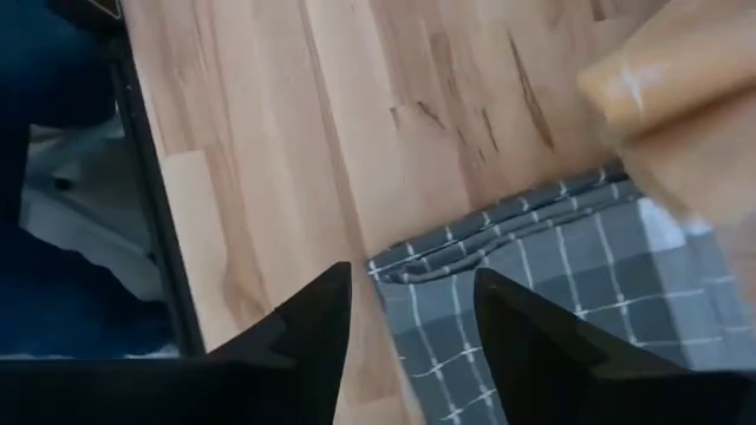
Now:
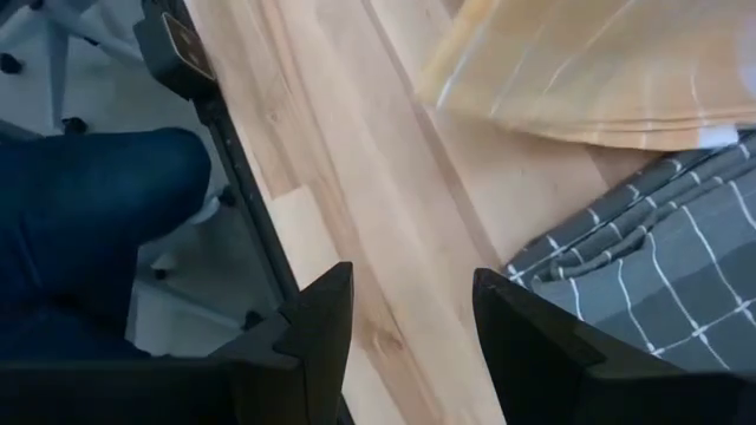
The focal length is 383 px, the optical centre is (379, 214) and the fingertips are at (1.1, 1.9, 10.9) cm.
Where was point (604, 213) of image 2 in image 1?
[457, 232]
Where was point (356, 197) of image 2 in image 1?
[246, 169]
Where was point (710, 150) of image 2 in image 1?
[552, 197]
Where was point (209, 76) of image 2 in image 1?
[114, 14]
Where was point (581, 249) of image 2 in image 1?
[430, 260]
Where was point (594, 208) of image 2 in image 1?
[450, 226]
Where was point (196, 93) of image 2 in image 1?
[98, 27]
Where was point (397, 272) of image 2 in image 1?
[273, 247]
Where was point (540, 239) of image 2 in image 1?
[402, 243]
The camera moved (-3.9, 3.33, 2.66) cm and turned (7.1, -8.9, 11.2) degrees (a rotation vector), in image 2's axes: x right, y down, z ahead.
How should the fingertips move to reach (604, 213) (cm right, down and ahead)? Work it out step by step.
Same point in image 1: (457, 232)
Lens distortion: small
With the camera's turn undone = (457, 232) rotated by (-7.1, 8.9, -11.2) degrees = (529, 259)
Shift in x = 529 - 604 = -75 px
Pixels from centre = 529 - 379 = 150 px
Depth = (focal length * move right - pixels from centre * move ahead) / shift = (383 * (-3.9) - 150 * 2.66) / (-75) = (-1493.7 - 399) / (-75) = -1892.7 / (-75) = 25.2 cm
Right of the camera = (x - centre x) * depth / focal length = (604 - 379) * 25.2 / 383 = 14.8 cm
Down from the camera = (y - centre y) * depth / focal length = (213 - 214) * 25.2 / 383 = -0.1 cm
From the fingertips = (right, down, depth) - fingertips = (14.8, -0.1, 25.2) - (1.1, 1.9, 10.9) = (13.7, -2.0, 14.3) cm
Between the fingers? no
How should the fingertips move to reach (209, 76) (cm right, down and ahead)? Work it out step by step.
Same point in image 1: (114, 14)
Lens distortion: small
With the camera's turn undone = (114, 14) rotated by (-7.1, 8.9, -11.2) degrees = (179, 127)
Shift in y = 127 - 76 = 51 px
Pixels from centre = 127 - 214 = -87 px
Depth = (focal length * move down - pixels from centre * move ahead) / shift = (383 * 3.33 - (-87) * 2.66) / 51 = (1275.39 - (-231.42)) / 51 = 1506.81 / 51 = 29.5 cm
Right of the camera = (x - centre x) * depth / focal length = (209 - 379) * 29.5 / 383 = -13.1 cm
Down from the camera = (y - centre y) * depth / focal length = (76 - 214) * 29.5 / 383 = -10.6 cm
From the fingertips = (right, down, depth) - fingertips = (-13.1, -10.6, 29.5) - (1.1, 1.9, 10.9) = (-14.2, -12.5, 18.6) cm
Between the fingers? no
